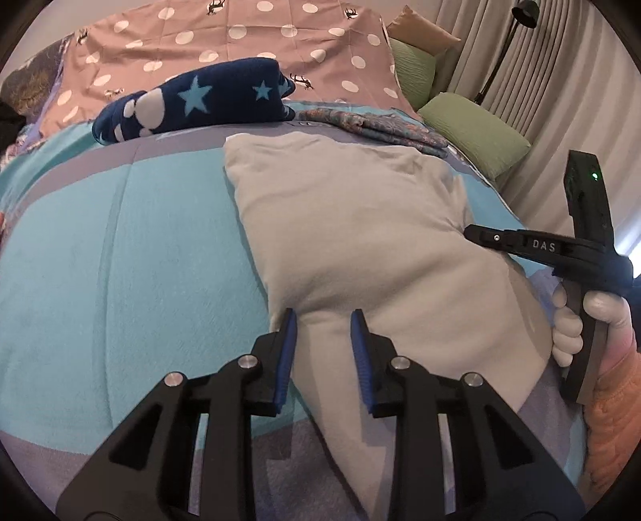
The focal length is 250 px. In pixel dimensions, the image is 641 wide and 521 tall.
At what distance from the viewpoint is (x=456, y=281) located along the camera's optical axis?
14.9 cm

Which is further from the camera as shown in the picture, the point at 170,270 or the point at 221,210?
the point at 221,210

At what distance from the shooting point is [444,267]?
0.152 metres

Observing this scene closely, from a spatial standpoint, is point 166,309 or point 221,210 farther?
point 221,210

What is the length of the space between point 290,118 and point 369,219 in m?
0.289

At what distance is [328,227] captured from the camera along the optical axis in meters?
0.148

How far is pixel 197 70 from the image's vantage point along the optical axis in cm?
24.6

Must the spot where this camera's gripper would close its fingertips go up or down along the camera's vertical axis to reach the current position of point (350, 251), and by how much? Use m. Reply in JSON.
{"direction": "up", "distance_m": 0.036}

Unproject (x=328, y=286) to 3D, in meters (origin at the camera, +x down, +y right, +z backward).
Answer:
(0.016, 0.004, -0.124)

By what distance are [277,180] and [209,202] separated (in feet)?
0.175

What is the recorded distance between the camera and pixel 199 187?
0.571 feet

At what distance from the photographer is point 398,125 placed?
0.350m

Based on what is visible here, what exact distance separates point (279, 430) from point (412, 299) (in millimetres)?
99

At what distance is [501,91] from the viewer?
30.17 inches

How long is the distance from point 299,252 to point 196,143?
8.05 inches

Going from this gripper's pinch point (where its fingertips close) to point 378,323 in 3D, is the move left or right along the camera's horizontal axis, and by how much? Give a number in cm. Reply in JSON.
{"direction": "right", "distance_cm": 3.0}

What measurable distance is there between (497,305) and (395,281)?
0.097 meters

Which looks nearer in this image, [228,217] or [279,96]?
[228,217]

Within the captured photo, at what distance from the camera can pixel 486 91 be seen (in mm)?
855

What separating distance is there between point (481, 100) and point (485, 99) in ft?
0.094

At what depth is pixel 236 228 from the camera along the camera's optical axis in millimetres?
155

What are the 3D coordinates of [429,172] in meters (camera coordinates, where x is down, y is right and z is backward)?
(-0.086, 0.115, -0.233)

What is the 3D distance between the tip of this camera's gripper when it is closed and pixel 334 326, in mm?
16

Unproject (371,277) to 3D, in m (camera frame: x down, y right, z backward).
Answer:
(0.013, 0.028, -0.131)

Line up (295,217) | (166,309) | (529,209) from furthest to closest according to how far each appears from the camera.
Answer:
1. (529,209)
2. (295,217)
3. (166,309)

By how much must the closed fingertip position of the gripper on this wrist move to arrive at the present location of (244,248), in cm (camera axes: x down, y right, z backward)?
(-3.8, -4.7, -1.8)

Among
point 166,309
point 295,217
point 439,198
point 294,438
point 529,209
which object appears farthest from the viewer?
point 529,209
